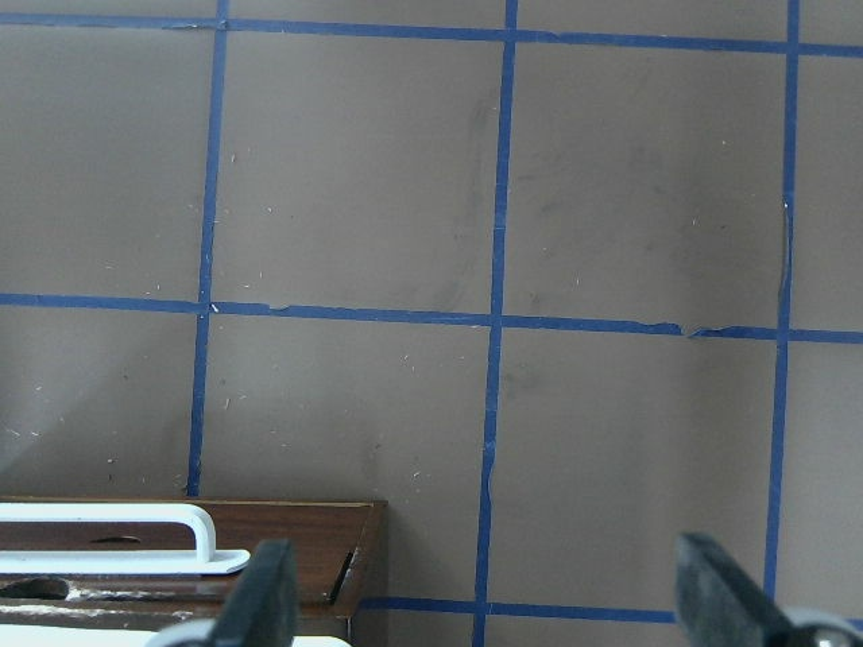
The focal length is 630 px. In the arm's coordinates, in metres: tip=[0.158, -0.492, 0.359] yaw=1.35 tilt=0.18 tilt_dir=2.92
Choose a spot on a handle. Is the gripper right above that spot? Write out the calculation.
Handle: at (108, 512)
Going straight down, the gripper lands at: (454, 426)
Error right in the image ≈ -0.231 m
Error up in the image ≈ -0.043 m
Image right, in the arm's axes = (cos(yaw), sin(yaw)) = (cos(1.35), sin(1.35)) = (0.219, 0.976)
Image up, in the arm's axes = (-sin(yaw), cos(yaw)) = (-0.976, 0.219)
Move = error right × image right + error up × image up = -0.231 × (0.219, 0.976) + (-0.043) × (-0.976, 0.219) = (-0.009, -0.235) m
New position = tip + move = (0.158, -0.492) + (-0.009, -0.235) = (0.149, -0.727) m
Length of the move = √((-0.009)² + (-0.235)²) = 0.235 m
Lined up (within 0.02 m)? 0.235 ≥ 0.02, so no
